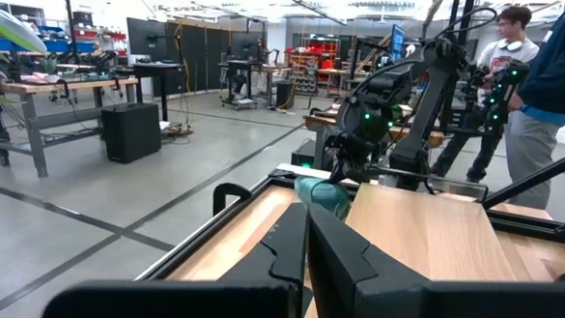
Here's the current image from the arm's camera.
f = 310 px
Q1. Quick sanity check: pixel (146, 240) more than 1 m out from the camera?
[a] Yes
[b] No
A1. a

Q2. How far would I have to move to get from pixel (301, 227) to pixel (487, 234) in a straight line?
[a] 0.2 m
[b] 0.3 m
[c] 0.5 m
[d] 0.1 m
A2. c

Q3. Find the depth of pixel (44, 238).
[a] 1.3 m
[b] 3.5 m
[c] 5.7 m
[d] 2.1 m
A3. d

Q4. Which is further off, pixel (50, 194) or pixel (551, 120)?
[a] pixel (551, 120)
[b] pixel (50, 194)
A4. b

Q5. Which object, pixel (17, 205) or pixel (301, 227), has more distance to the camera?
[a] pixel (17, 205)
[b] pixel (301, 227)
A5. a

